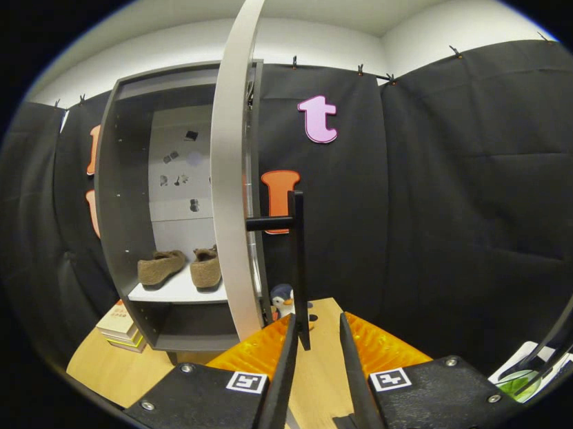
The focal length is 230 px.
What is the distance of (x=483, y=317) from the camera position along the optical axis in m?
0.47

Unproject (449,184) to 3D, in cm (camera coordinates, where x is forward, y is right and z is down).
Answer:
(65.2, 58.0, -13.1)

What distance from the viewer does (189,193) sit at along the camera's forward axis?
27.26 inches

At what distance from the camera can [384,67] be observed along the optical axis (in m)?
0.89

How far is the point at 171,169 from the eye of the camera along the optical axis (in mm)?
672

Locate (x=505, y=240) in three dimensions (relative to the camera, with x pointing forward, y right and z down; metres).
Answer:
(0.443, 0.669, 0.086)

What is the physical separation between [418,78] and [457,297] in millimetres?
1051

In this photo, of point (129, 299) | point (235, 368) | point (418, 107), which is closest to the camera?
point (235, 368)

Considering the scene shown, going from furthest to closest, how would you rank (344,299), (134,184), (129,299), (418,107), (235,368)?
(344,299), (418,107), (134,184), (129,299), (235,368)

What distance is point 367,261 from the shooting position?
96.1 cm

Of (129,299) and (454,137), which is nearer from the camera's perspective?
(129,299)

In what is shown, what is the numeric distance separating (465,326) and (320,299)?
663 mm

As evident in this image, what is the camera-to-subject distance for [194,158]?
0.69 metres

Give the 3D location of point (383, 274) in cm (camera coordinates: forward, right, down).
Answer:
(98.0, 46.3, 33.2)

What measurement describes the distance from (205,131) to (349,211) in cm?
67.2

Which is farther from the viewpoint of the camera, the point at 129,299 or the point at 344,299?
the point at 344,299

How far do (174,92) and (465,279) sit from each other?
1.11 metres

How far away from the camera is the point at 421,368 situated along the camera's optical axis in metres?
0.06

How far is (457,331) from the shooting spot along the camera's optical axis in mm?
567

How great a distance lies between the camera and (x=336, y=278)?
0.96 m

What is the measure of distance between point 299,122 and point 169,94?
567 millimetres

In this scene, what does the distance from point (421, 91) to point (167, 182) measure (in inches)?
41.72

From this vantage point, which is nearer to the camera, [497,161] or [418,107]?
[497,161]
